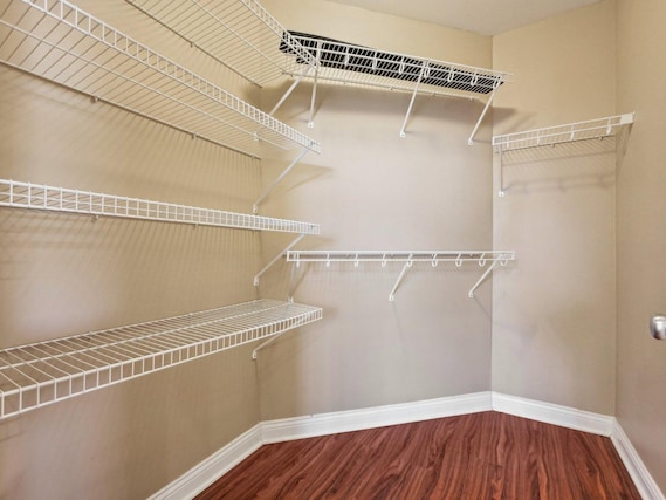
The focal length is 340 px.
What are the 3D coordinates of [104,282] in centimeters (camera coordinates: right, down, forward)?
(-70, 10, 105)

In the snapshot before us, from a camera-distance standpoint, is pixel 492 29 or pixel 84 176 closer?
pixel 84 176

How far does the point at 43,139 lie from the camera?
2.97 feet

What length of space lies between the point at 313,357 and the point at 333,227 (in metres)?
0.68

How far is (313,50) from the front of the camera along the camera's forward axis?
1.50 m

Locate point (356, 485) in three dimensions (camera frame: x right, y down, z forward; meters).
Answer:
(0.10, 0.96, 1.41)

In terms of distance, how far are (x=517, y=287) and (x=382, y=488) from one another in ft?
4.34

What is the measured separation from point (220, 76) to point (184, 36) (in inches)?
7.9

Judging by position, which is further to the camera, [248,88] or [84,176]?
[248,88]

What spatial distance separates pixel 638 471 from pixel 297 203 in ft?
6.16

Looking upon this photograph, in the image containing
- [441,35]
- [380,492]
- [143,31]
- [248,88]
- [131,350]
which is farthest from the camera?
[441,35]

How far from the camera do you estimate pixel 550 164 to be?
76.4 inches

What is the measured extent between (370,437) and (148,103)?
177 centimetres

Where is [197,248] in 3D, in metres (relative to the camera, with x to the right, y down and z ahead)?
(-0.54, 0.00, 1.37)

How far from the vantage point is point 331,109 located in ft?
5.93

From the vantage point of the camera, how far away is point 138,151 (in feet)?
3.77

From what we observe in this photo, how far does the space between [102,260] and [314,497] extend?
116cm

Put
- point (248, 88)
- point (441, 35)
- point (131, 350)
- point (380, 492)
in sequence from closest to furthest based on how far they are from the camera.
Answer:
point (131, 350) → point (380, 492) → point (248, 88) → point (441, 35)

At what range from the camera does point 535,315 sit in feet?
6.50

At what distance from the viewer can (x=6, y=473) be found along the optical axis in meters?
0.83

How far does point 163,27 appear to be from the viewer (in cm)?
122

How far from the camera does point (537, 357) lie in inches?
77.6

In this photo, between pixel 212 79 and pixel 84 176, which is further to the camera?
pixel 212 79
